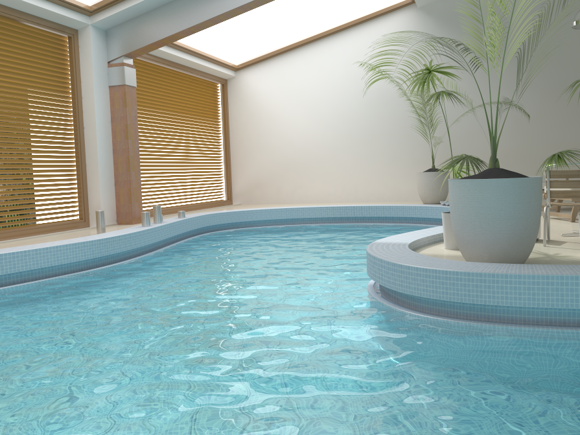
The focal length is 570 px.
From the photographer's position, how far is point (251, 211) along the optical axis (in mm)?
10545

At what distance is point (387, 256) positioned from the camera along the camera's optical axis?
4.34m

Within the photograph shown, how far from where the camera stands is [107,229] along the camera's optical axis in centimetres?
839

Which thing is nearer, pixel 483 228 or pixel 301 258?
pixel 483 228

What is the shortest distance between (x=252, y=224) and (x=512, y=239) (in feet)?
23.2

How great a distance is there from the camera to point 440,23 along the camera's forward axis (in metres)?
12.1

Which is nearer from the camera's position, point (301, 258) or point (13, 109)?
point (301, 258)

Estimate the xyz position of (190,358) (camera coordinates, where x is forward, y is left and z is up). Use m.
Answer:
(3.16, 0.54, -0.77)

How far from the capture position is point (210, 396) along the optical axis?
2.61m

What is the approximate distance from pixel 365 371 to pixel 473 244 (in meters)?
1.65

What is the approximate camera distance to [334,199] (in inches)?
519

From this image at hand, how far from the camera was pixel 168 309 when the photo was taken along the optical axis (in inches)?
171

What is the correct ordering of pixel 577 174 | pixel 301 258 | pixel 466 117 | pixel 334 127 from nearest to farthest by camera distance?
1. pixel 577 174
2. pixel 301 258
3. pixel 466 117
4. pixel 334 127

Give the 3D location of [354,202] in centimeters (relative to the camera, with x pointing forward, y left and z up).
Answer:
(1303, -146, 34)

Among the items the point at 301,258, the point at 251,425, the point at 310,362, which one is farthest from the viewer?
the point at 301,258

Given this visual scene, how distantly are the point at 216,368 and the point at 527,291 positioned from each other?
190 cm

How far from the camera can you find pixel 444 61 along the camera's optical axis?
478 inches

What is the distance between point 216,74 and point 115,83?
4.34 m

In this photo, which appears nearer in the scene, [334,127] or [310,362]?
[310,362]

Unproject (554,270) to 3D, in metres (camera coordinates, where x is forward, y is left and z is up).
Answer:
(3.54, -1.63, -0.32)

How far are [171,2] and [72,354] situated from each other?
21.8 feet

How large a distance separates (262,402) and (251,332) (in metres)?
1.11

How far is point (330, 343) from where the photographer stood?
11.0ft
